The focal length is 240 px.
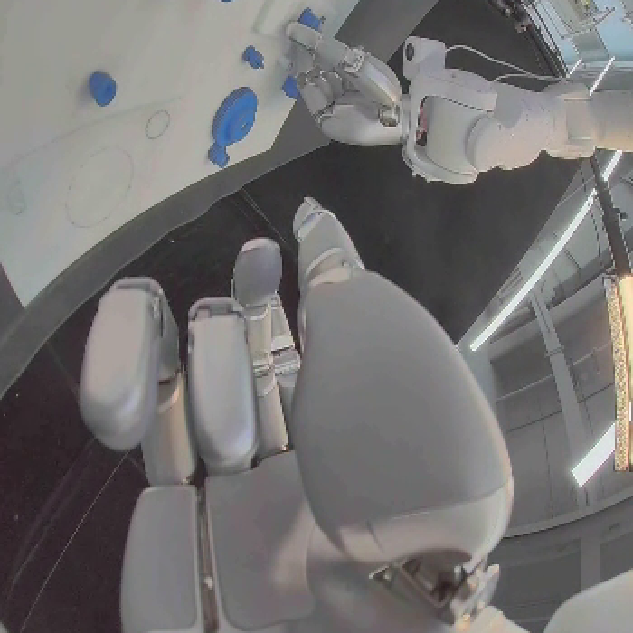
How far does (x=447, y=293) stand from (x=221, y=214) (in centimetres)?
107.0

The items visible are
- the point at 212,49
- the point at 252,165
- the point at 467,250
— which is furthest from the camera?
the point at 467,250

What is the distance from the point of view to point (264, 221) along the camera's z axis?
0.77 m

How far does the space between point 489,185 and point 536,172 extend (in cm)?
33.0

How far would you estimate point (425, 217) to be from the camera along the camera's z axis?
1.00 metres

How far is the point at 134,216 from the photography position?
199 millimetres

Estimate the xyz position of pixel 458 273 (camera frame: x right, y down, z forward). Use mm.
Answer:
(712, -167, 1086)

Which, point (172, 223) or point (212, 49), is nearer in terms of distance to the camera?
point (212, 49)

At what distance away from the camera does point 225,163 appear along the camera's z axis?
0.26 meters

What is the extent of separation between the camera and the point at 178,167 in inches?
8.45

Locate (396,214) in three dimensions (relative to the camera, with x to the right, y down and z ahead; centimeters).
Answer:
(35.4, -36.1, 99.7)

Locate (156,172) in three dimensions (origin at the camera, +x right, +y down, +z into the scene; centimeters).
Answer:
(-15.5, -10.8, 18.9)

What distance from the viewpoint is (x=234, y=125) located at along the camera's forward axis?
22.1cm

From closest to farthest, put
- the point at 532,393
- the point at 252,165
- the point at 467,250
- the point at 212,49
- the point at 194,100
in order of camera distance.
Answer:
the point at 212,49 → the point at 194,100 → the point at 252,165 → the point at 467,250 → the point at 532,393

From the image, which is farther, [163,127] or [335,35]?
[335,35]

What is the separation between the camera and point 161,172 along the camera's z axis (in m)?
0.20

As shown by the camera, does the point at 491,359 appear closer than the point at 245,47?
No

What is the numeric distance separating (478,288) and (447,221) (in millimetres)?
358

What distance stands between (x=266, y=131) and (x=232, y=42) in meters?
0.19

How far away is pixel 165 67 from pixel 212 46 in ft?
0.15

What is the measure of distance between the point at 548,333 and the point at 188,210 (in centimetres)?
297.4

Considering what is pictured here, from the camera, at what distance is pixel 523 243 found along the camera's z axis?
996mm

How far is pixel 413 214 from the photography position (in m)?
1.00
